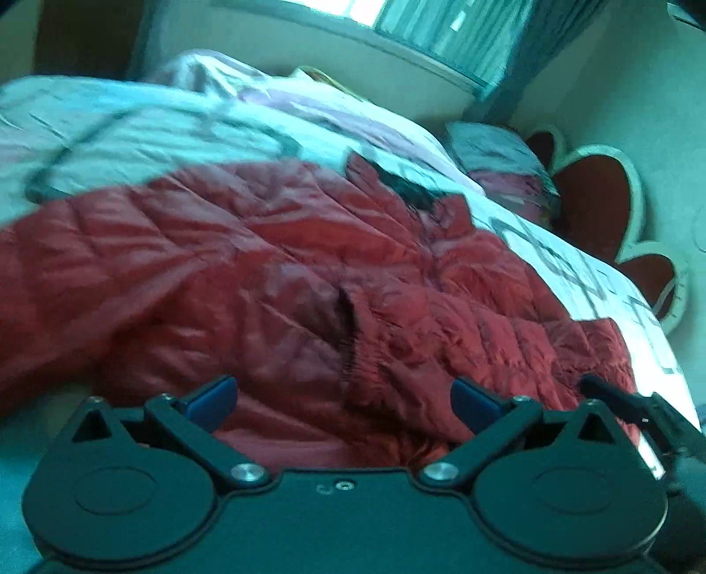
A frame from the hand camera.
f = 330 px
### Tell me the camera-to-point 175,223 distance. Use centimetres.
20.4

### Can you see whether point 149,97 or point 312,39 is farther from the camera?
point 312,39

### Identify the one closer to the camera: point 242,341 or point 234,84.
point 242,341

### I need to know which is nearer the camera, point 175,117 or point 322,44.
point 175,117

